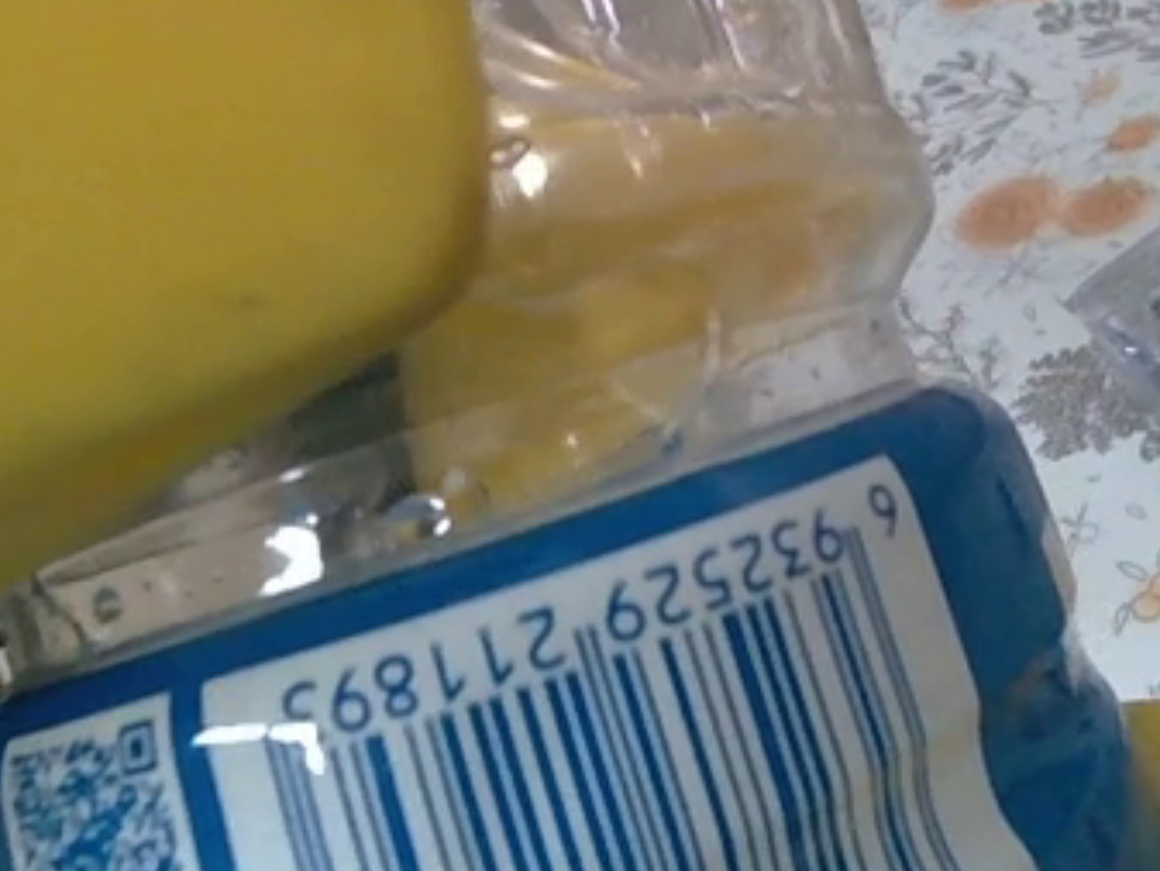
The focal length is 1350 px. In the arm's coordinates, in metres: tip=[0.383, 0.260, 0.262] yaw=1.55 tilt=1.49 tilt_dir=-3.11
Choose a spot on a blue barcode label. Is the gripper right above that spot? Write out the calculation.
Blue barcode label: pixel (645, 803)
Spot straight below the gripper: below the image
Offset right in the image ≈ 0.019 m
Offset up in the image ≈ -0.030 m, after correcting for the viewing angle (in raw pixels, the point is above the landing spot)
Image right, in the arm's axes = (cos(yaw), sin(yaw)) = (cos(1.55), sin(1.55)) = (0.021, 1.000)
Image up, in the arm's axes = (-sin(yaw), cos(yaw)) = (-1.000, 0.021)
Move = offset right × image right + offset up × image up = 0.019 × (0.021, 1.000) + (-0.030) × (-1.000, 0.021) = (0.030, 0.018) m
Target = tip + move = (0.383, 0.260) + (0.030, 0.018) = (0.413, 0.278) m
Length of the move = √(0.030² + 0.018²) = 0.035 m
Lined up (within 0.02 m)? 0.035 ≥ 0.02, so no
